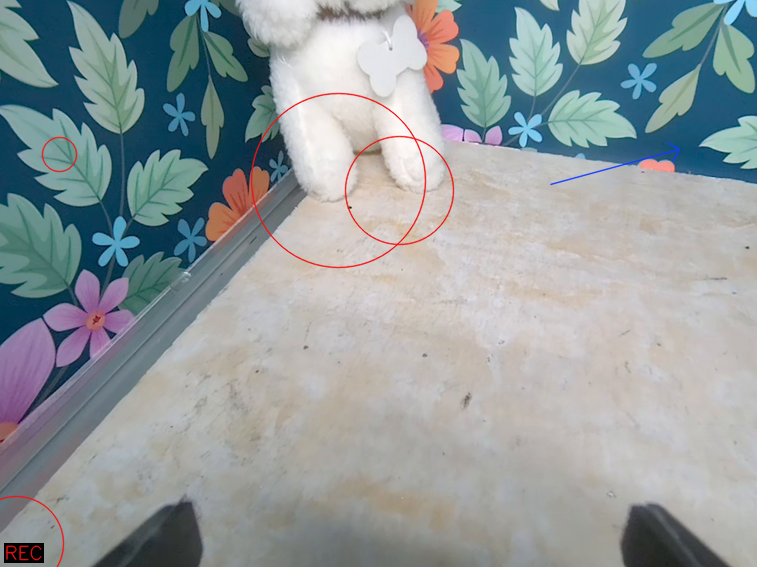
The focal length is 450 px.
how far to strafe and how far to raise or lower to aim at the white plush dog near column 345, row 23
Left 5.1 centimeters, up 9.0 centimeters.
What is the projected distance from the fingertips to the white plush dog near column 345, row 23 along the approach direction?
Roughly 30.1 centimeters.
